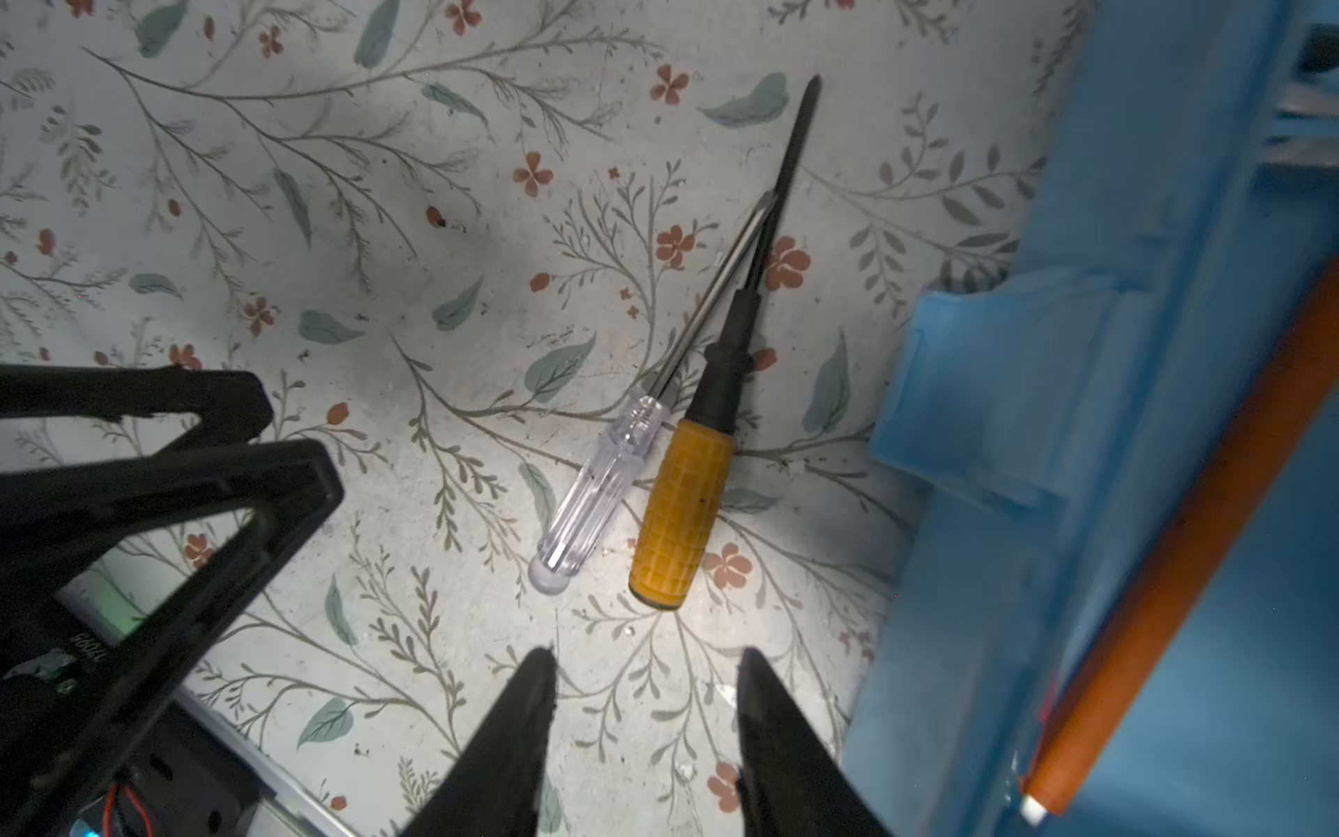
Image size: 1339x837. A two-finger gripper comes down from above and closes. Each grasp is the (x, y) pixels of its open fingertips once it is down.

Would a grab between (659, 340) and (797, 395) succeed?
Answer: Yes

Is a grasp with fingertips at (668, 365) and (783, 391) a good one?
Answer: Yes

